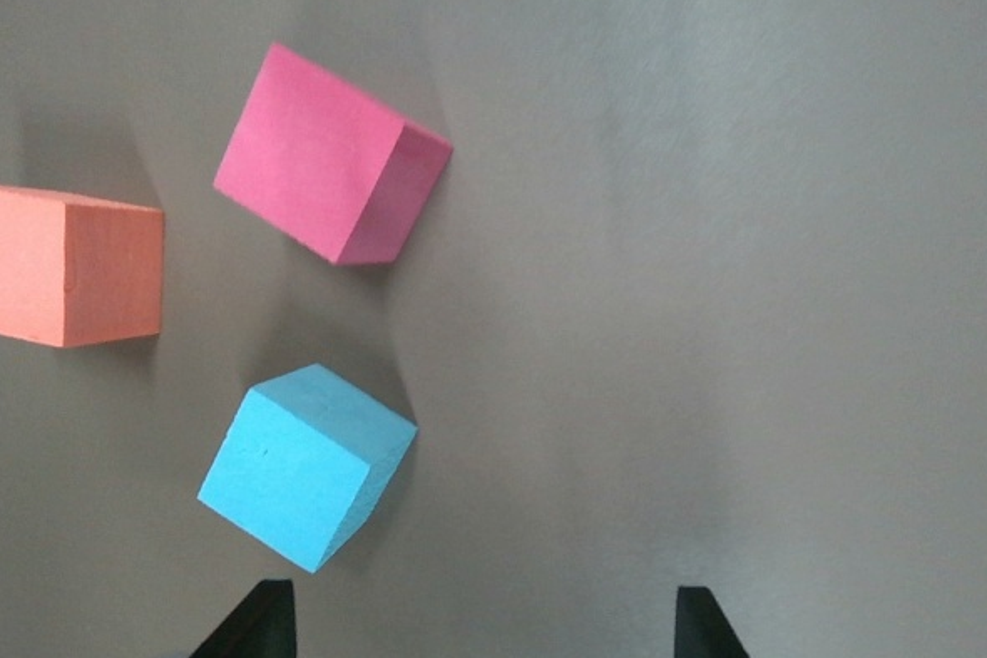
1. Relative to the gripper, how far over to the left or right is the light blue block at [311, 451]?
3.1 in left
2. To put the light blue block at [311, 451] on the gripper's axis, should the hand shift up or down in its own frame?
up
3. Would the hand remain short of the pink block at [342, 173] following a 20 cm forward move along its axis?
no
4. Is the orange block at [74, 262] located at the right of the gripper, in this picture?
no
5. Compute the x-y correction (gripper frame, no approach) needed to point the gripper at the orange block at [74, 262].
7.2 in left and 3.9 in up
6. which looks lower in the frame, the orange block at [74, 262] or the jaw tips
the jaw tips
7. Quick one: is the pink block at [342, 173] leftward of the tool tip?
yes
